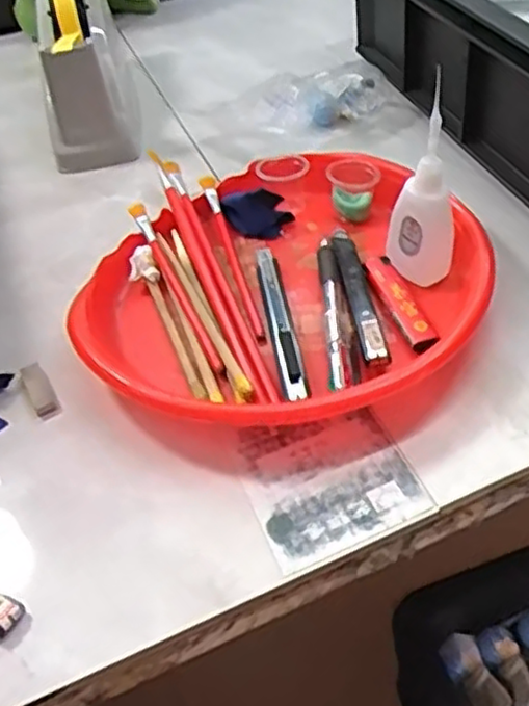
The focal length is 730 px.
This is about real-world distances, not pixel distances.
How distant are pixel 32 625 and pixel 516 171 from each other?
414 mm

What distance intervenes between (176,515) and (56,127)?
0.364m

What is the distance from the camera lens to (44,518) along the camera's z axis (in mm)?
382

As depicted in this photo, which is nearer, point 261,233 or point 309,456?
point 309,456

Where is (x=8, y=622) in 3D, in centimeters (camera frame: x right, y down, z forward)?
(-11.0, 11.6, 34.0)

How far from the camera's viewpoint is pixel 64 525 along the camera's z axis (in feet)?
1.248

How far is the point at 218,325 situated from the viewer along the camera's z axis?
0.443 m

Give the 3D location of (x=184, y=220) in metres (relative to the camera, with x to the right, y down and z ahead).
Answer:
(-0.056, -0.095, 0.519)

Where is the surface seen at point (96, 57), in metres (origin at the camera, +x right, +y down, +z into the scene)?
(-0.134, -0.237, 0.576)

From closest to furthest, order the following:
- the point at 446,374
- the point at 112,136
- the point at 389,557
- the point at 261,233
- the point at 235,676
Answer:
the point at 389,557 < the point at 446,374 < the point at 261,233 < the point at 112,136 < the point at 235,676

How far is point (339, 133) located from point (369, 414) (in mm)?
318

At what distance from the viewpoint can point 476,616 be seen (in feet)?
1.621

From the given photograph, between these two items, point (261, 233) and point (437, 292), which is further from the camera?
point (261, 233)

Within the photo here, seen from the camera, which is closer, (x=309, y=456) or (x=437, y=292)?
(x=309, y=456)

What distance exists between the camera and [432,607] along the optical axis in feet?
1.583

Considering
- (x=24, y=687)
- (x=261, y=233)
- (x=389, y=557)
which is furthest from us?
(x=261, y=233)

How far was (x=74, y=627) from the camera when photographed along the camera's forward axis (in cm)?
34.0

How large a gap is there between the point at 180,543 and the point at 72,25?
44.0 cm

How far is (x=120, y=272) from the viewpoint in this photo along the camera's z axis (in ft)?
1.586

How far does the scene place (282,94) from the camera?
0.552 metres

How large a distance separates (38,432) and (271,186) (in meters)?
0.228

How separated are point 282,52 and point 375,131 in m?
0.249

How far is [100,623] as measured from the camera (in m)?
0.340
